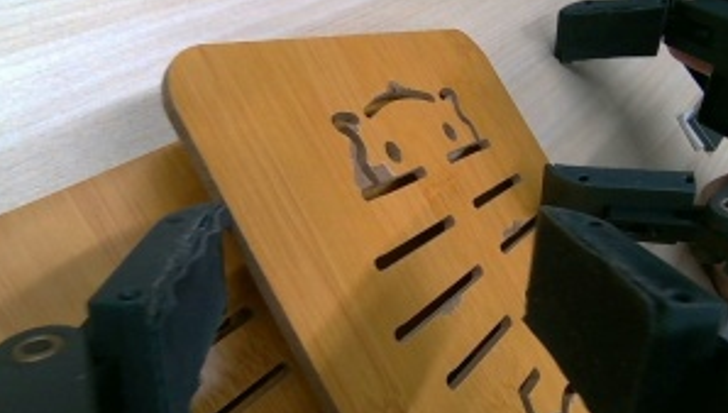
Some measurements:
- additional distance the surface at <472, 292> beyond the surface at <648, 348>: 7.8 centimeters
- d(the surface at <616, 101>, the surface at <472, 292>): 15.8 centimeters
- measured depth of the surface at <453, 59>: 18.6 centimeters
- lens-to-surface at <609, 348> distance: 7.8 centimeters
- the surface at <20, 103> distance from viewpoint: 11.9 centimeters
